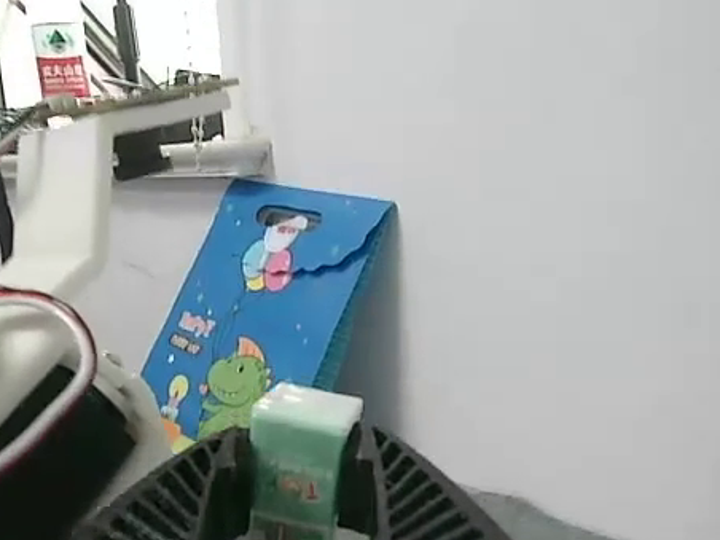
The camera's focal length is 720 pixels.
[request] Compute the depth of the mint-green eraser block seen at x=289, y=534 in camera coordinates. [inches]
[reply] About 4.8in.
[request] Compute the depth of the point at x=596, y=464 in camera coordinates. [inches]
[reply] About 19.1in.
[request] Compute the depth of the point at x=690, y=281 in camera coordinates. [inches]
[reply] About 17.1in.
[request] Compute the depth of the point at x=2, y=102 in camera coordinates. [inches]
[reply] About 56.6in.
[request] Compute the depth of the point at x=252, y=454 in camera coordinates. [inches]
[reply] About 4.8in.
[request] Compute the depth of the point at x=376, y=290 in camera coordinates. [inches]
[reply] About 23.2in.
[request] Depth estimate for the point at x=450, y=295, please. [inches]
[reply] About 21.4in.
